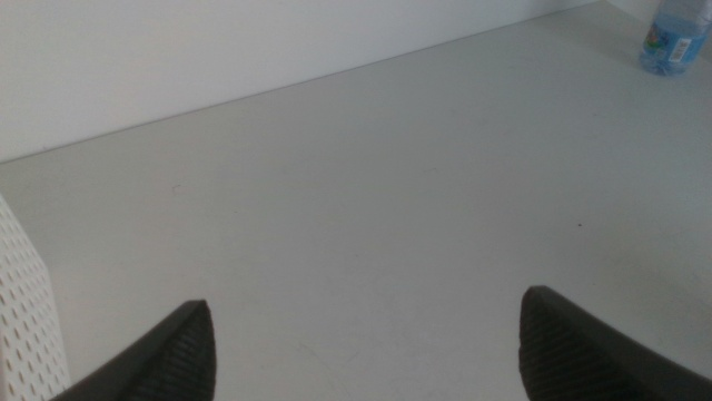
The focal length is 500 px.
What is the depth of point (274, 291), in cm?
44.3
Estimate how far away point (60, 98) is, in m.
0.527
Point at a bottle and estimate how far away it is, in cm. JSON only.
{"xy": [681, 27], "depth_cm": 61.8}
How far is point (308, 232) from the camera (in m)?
0.488
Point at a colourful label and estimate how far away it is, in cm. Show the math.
Location: (673, 48)
Opposite edges: (670, 61), (676, 34)
Size in the image = √((676 - 670)² + (61 - 34)²) = 28 px
Physical size ≈ 3.3 cm
Depth = focal length · physical size / size in the image = 500 · 3.3 / 28 = 58.9 cm
